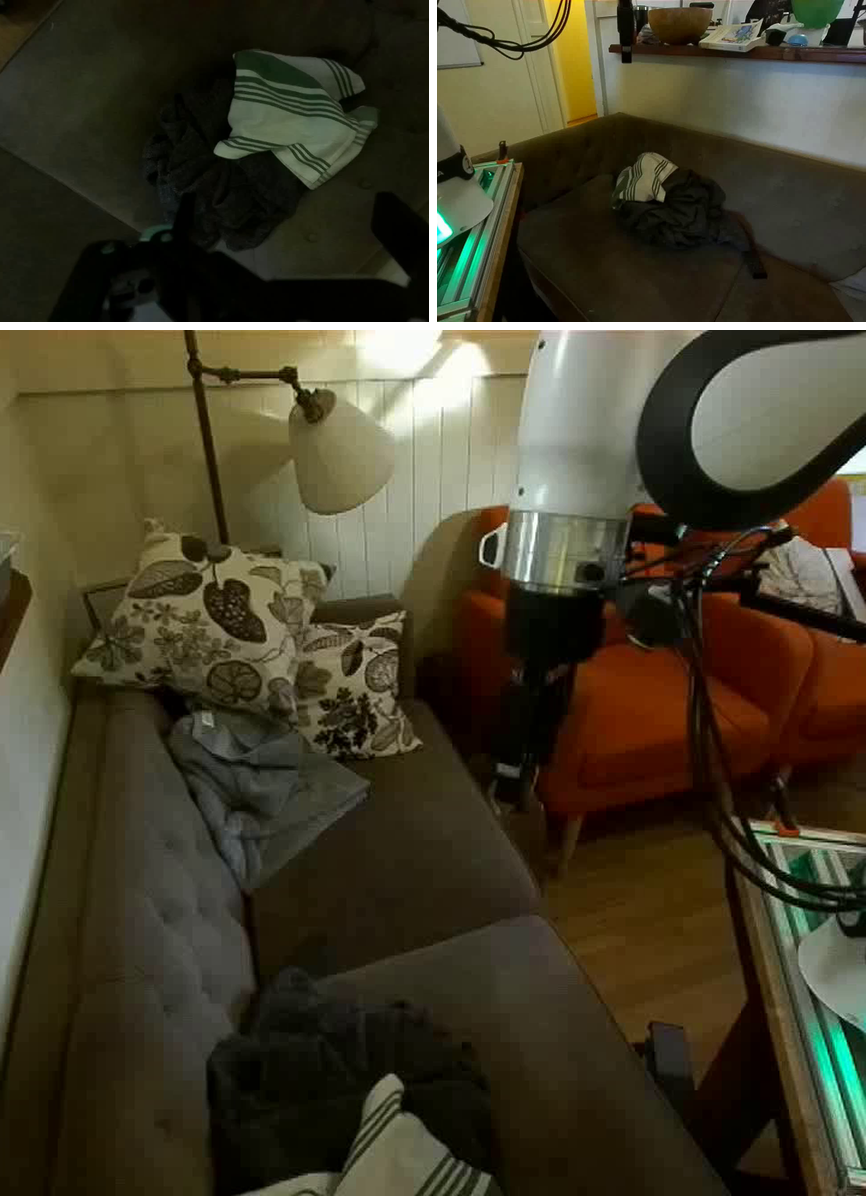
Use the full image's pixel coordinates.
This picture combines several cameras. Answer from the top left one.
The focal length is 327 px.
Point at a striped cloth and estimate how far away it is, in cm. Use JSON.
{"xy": [291, 112], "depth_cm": 67.0}
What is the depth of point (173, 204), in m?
0.700
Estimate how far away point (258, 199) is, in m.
0.706
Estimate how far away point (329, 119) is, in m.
0.659
